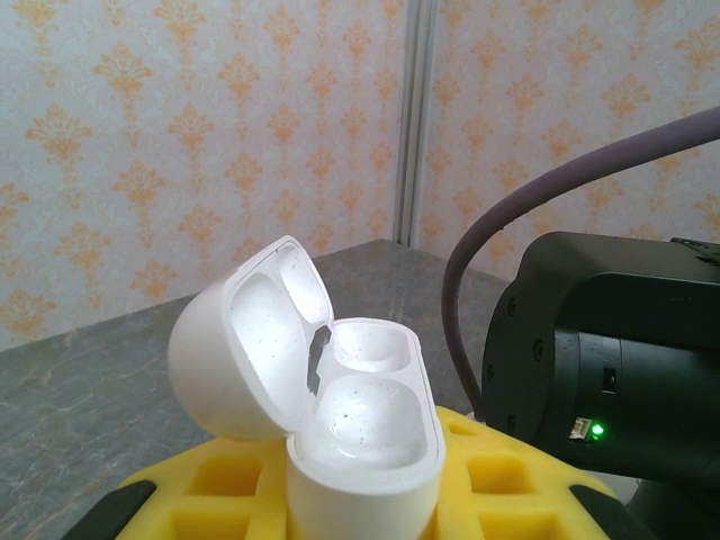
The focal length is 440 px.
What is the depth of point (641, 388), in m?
0.111
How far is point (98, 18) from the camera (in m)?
0.451
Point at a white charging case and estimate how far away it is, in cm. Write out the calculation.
Pixel: (366, 443)
Endpoints: (216, 281), (431, 515)
Span in pixels = sqrt((431 - 216)**2 + (515 - 281)**2) = 318 px
Physical span ~ 4.0 cm
Depth = focal length * physical span / span in pixels = 440 * 4.0 / 318 = 5.5 cm
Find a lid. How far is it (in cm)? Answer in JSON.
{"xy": [239, 351], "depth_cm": 5.0}
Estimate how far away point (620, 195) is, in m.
0.619
